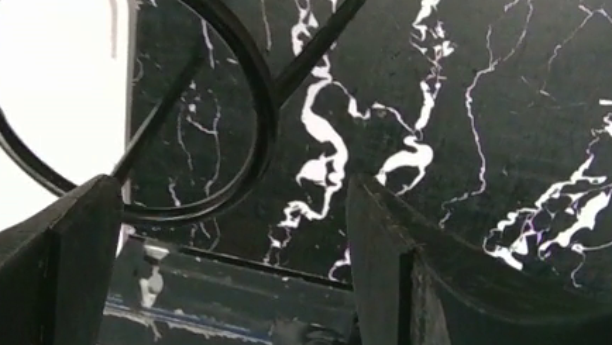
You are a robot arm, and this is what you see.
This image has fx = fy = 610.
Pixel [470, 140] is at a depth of 28.7cm.
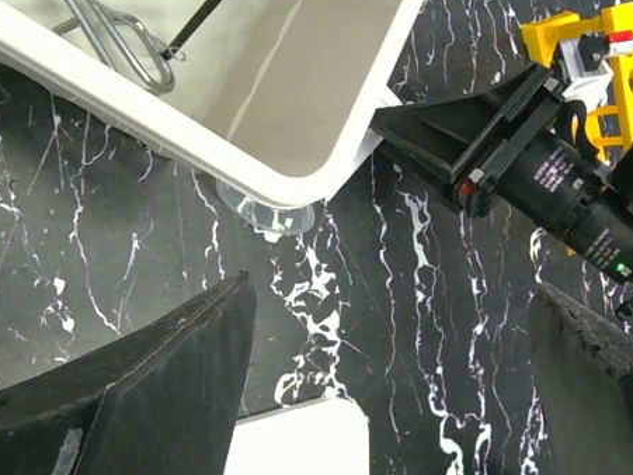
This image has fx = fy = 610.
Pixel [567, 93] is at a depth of 40.6cm.
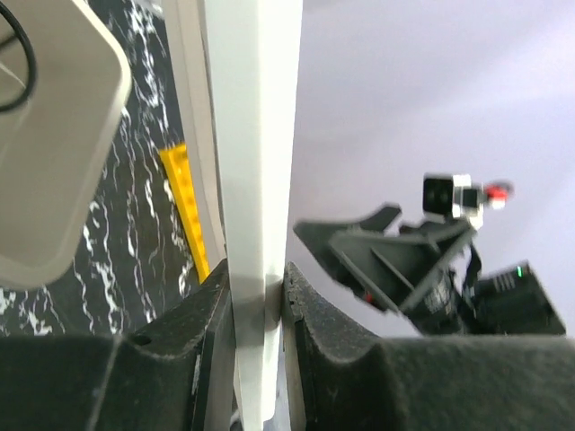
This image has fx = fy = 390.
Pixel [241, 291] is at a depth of 10.9cm.
